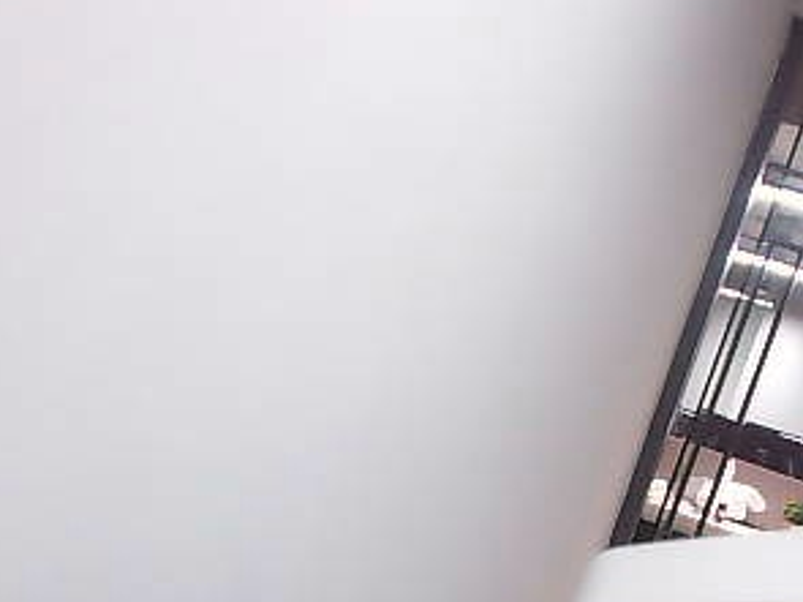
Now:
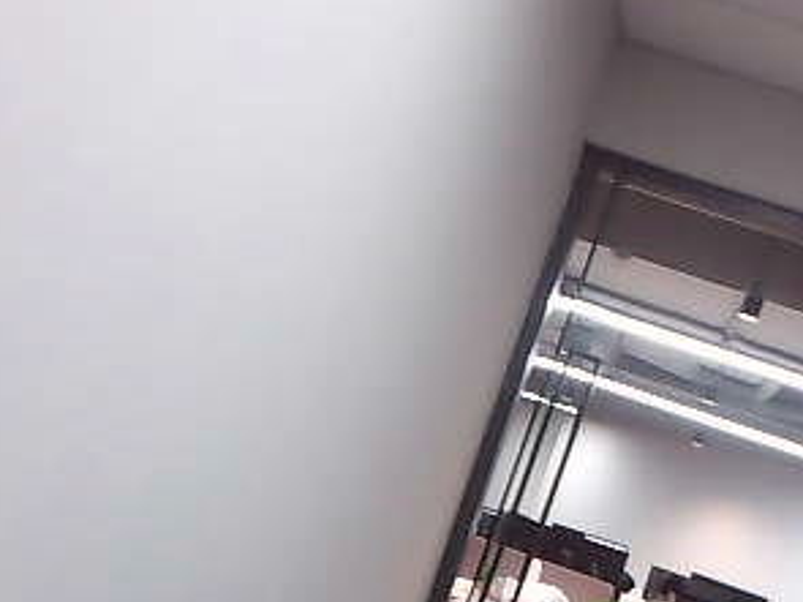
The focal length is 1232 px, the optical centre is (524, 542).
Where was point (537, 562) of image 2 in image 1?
[733, 461]
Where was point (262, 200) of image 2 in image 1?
[476, 93]
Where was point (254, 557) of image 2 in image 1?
[465, 453]
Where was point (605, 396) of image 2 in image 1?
out of view
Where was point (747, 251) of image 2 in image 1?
out of view
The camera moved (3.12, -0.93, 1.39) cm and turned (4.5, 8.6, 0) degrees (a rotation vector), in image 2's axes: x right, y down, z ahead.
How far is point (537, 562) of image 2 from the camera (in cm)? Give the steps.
Match in image 1: (733, 461)
Lens distortion: small
With the camera's turn undone = (733, 461) rotated by (-4.5, -8.6, 0) degrees = (546, 559)
Shift in x = 546 - 537 = 9 px, too small to triangulate
Depth ~ 381.8 cm
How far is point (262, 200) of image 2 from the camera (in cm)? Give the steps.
Match in image 1: (476, 93)
Lens distortion: small
With the camera's turn undone = (476, 93) rotated by (-4.5, -8.6, 0) degrees = (292, 193)
Shift in x = 292 - 262 = 30 px
Pixels from centre = 292 - 524 = -232 px
Depth = (focal length * move right - pixels from centre * move ahead) / shift = (1232 * 3.12 - (-232) * 1.39) / 30 = (3843.84 - (-322.48)) / 30 = 4166.32 / 30 = 138.9 cm
